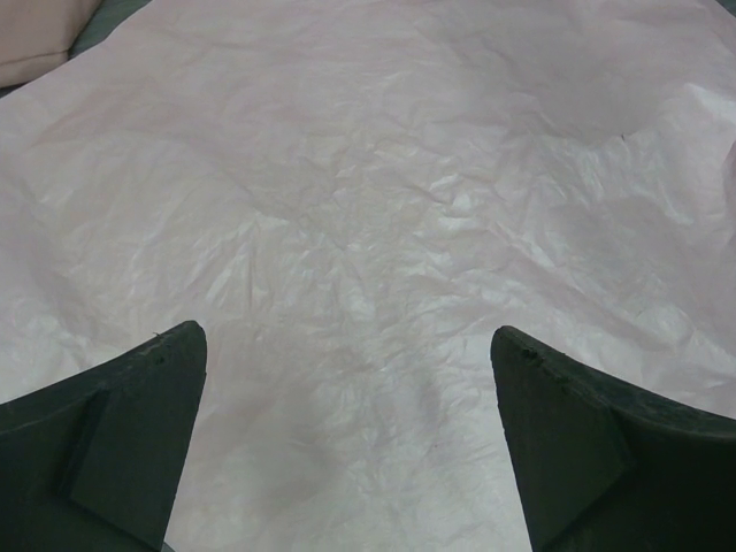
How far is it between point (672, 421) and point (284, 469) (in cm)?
24.5

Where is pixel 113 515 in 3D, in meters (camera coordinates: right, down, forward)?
(-0.048, 0.045, 0.091)

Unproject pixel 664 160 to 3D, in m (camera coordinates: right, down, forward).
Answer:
(0.200, -0.078, 0.338)

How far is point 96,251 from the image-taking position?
30.9 centimetres

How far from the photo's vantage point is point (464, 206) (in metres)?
0.335

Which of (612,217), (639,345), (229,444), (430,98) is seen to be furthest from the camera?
(430,98)

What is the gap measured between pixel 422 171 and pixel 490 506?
0.214 m

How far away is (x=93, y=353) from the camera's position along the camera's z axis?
29.1 centimetres

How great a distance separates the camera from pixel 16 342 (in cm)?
28.0

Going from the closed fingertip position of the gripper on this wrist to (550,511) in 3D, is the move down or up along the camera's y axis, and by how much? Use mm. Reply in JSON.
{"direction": "down", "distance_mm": 31}

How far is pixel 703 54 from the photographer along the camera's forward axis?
0.353 meters

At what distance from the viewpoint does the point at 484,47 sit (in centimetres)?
37.2

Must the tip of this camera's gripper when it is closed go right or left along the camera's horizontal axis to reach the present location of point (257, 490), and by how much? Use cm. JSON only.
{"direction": "left", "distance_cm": 5.7}

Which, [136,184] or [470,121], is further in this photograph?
[470,121]

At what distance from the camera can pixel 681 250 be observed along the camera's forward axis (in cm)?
32.3

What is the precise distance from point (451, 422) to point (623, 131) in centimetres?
23.1

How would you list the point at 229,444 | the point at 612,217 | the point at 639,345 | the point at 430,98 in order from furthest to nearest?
the point at 430,98 → the point at 612,217 → the point at 639,345 → the point at 229,444

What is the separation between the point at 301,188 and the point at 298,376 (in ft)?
0.412

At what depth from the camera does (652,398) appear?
0.091 meters

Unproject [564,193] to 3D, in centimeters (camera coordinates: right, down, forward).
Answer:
(13.2, -5.5, 33.7)

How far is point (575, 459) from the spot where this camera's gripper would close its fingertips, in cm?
7.4

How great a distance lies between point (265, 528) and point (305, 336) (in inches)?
4.36

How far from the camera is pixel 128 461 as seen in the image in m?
0.097

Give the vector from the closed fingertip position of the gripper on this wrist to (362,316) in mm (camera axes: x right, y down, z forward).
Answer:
(3, 7, 163)

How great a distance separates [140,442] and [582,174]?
324 millimetres

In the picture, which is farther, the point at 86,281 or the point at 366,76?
the point at 366,76

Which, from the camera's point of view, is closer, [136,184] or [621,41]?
[136,184]
